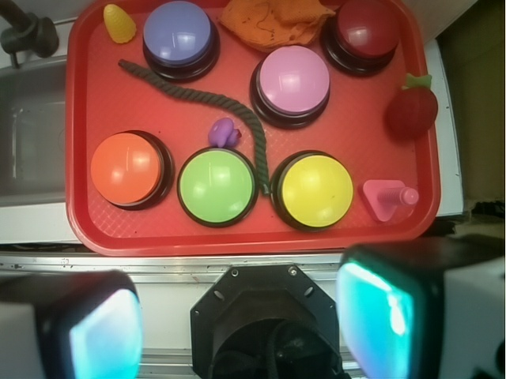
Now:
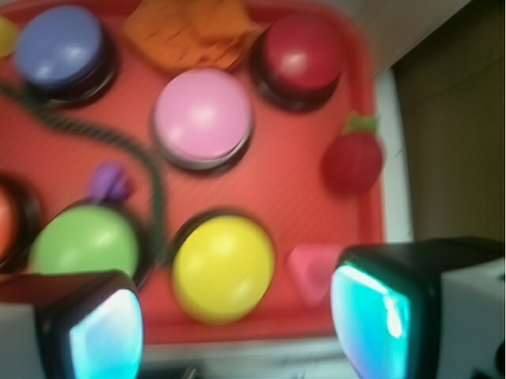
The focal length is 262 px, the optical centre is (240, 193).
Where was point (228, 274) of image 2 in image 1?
[319, 196]
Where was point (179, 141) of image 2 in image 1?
[276, 101]
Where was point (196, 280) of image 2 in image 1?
[296, 201]
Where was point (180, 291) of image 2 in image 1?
[283, 210]
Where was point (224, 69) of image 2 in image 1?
[304, 45]
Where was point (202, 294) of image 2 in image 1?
[300, 211]
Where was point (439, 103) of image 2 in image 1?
[478, 64]
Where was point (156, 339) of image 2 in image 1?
[262, 250]
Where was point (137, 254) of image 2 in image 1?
[252, 183]
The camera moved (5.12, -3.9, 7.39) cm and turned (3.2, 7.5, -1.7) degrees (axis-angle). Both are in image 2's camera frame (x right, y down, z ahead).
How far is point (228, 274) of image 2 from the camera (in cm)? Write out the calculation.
Match in image 1: (319, 196)
Lens distortion: small
Corrected for the turn = (319, 196) rotated by (-3.2, -7.5, 1.7) degrees = (283, 212)
Shift in y = 212 - 274 = -62 px
Pixels from centre = 212 - 193 = 19 px
Depth = (focal length * move down - pixels from centre * move ahead) / shift = (262 * (-3.9) - 19 * 7.39) / (-62) = (-1021.8 - 140.41) / (-62) = -1162.21 / (-62) = 18.7 cm
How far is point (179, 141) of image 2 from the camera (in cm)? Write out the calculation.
Match in image 1: (276, 101)
Lens distortion: small
Corrected for the turn = (276, 101) rotated by (-3.2, -7.5, 1.7) degrees = (244, 119)
Shift in x = 244 - 179 = 65 px
Pixels from centre = 244 - 240 = 4 px
Depth = (focal length * move right - pixels from centre * move ahead) / shift = (262 * 5.12 - 4 * 7.39) / 65 = (1341.44 - 29.56) / 65 = 1311.88 / 65 = 20.2 cm
